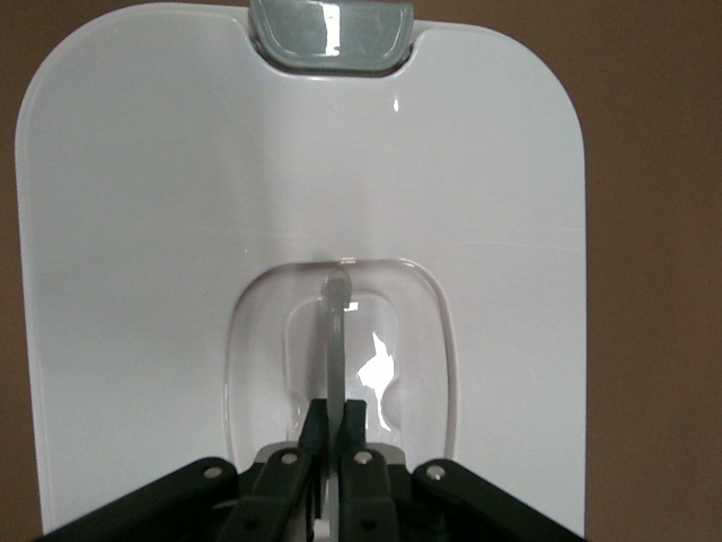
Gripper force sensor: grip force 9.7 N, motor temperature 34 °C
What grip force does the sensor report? The sensor reports a grip force of 9.7 N.
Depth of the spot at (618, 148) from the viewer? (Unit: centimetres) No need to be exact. 39 cm
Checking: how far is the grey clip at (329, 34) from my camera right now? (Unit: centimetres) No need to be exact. 17 cm
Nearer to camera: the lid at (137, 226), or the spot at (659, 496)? the lid at (137, 226)
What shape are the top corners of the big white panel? Rounded
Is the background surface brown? Yes, the background surface is brown.
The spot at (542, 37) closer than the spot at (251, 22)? no
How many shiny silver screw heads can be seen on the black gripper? There are four shiny silver screw heads on the gripper.
